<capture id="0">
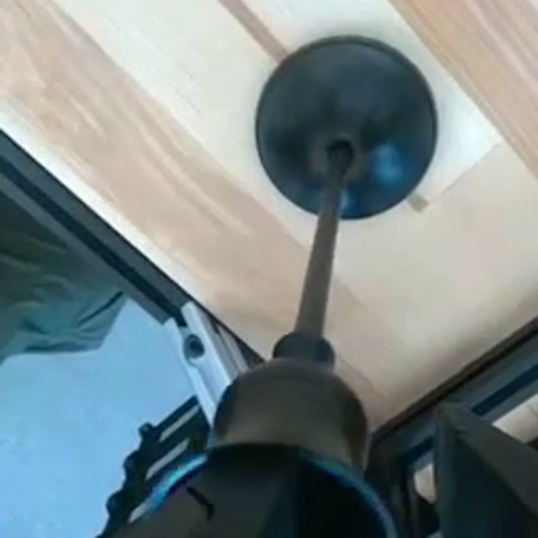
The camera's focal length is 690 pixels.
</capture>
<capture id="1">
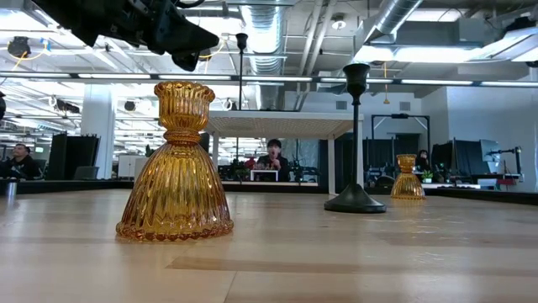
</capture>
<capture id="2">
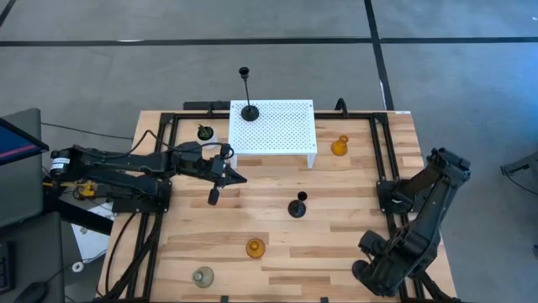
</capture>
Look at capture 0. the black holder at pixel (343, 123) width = 66 mm
